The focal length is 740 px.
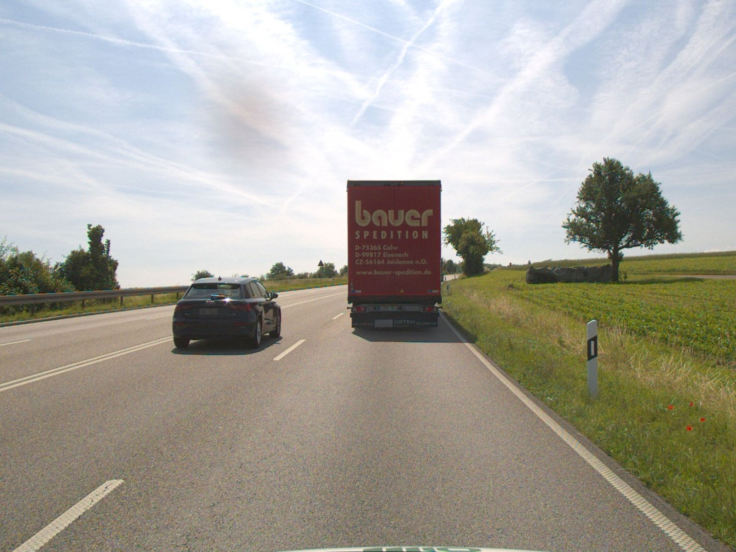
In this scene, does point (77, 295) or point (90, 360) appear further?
point (77, 295)

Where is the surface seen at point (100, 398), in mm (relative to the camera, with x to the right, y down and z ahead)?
(-3312, 1450, 9296)

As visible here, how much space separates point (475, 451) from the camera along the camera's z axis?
21.3 ft

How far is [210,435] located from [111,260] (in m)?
33.8

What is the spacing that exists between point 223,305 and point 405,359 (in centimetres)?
357

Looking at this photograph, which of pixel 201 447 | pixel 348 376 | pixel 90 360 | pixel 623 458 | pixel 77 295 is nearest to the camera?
pixel 623 458

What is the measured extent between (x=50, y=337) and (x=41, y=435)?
12485 millimetres

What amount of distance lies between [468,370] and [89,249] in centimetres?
3044

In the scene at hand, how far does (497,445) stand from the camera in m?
6.72

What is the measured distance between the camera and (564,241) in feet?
245

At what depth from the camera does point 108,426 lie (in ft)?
24.9

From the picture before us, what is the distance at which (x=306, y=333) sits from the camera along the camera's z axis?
19404 millimetres

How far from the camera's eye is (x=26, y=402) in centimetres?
893

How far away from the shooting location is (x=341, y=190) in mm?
19552

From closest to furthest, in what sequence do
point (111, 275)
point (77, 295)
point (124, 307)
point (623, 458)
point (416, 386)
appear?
point (623, 458) → point (416, 386) → point (77, 295) → point (124, 307) → point (111, 275)

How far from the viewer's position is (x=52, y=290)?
3211cm

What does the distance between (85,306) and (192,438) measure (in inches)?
980

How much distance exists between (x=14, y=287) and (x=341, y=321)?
1364 centimetres

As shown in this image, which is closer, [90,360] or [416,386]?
[416,386]

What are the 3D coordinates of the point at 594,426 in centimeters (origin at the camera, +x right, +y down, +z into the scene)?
(227, 144, 742)

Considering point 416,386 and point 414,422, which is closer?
point 414,422

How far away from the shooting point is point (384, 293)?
65.0 ft

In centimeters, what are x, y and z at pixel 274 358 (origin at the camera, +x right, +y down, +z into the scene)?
(-169, 143, 1353)
